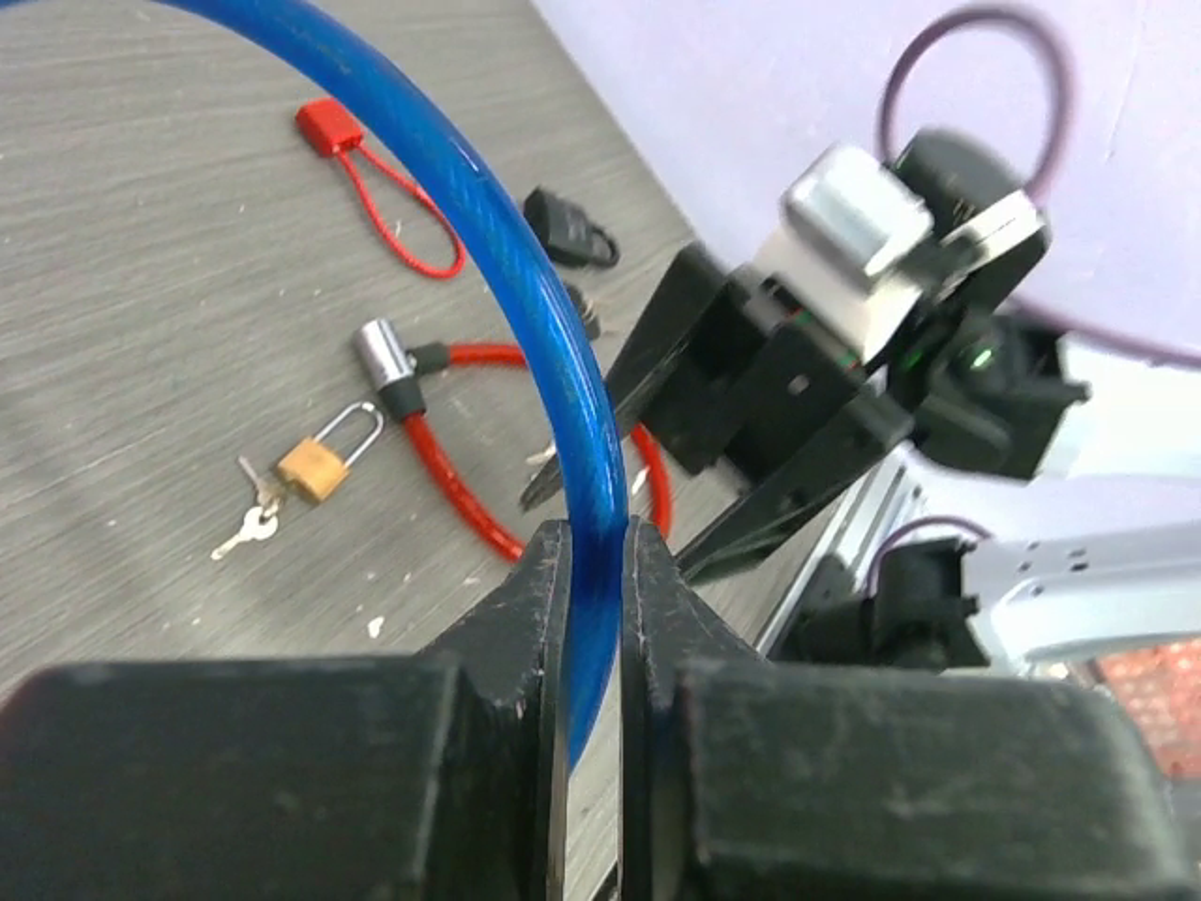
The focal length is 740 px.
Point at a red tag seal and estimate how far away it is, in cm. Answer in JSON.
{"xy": [331, 128], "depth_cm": 47.7}
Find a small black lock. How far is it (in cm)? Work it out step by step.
Pixel: (573, 228)
Endpoints: (526, 197), (605, 270)
Apparent size = sqrt((605 - 526)**2 + (270 - 197)**2) = 108 px
Real size ~ 8.5 cm
Distance from the camera = focal length * real size / apparent size = 740 * 8.5 / 108 = 58.2 cm
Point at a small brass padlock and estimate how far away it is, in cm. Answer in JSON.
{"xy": [316, 466], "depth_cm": 38.7}
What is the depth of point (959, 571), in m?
0.486
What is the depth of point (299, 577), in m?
0.372
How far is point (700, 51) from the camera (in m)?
0.709
